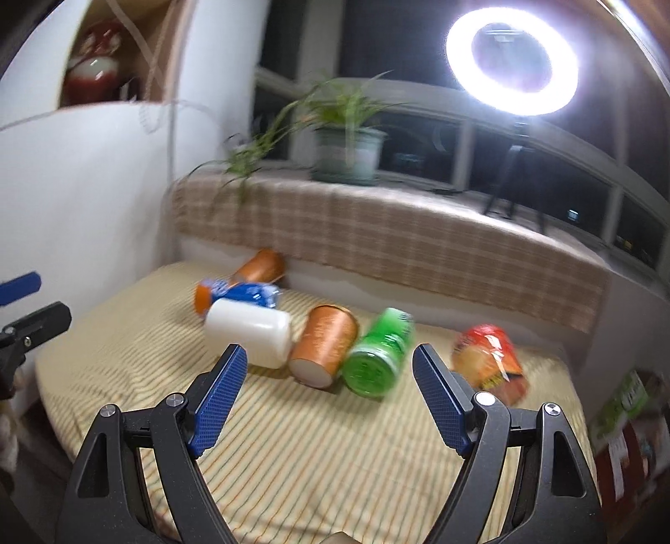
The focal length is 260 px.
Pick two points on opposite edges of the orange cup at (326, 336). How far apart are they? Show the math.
Real size ≈ 10.3 cm
Opposite edges: (303, 384), (342, 306)
Size in pixels = √((342 - 303)² + (384 - 306)²) = 87 px
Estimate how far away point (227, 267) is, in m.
0.529
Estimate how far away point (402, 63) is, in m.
0.799
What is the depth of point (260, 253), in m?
0.462
